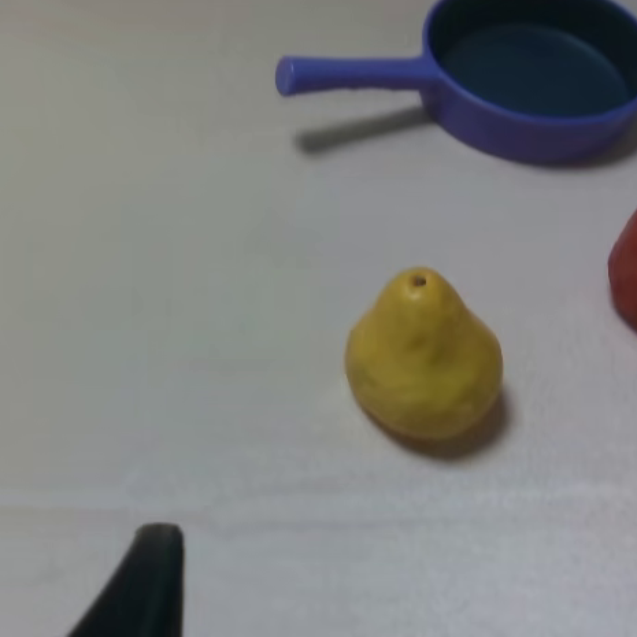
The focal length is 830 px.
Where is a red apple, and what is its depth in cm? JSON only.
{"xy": [626, 266], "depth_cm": 40.9}
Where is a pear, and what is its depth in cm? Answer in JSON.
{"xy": [422, 359], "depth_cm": 35.1}
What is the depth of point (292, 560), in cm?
36.1
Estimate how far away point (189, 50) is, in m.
0.546
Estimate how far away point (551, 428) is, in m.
0.392
